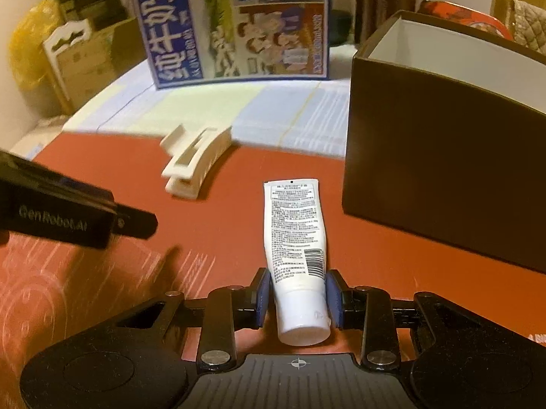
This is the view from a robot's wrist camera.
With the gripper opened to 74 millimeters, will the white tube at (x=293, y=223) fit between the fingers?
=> yes
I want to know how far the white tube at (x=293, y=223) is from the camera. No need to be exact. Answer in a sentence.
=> It's roughly 170 millimeters from the lens.
